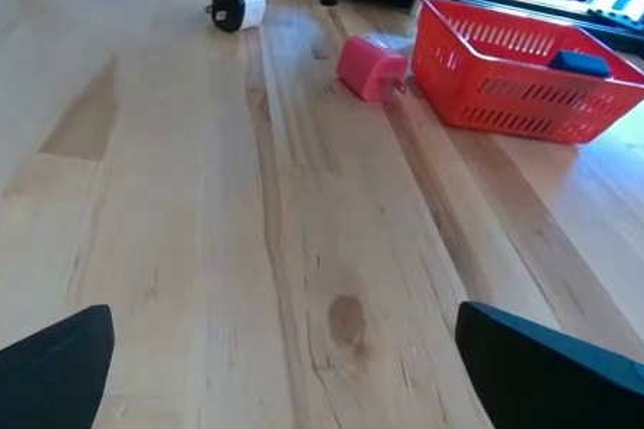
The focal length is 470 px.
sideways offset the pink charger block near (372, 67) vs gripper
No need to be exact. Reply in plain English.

Something like 74 millimeters to the right.

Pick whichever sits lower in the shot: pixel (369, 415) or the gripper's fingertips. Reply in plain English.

In the shot, pixel (369, 415) appears lower than the gripper's fingertips.

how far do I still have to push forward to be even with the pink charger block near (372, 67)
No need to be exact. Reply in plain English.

259 millimeters ahead.

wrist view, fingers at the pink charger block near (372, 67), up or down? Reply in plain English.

I'd say up.

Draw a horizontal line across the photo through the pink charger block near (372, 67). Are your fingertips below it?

Yes.

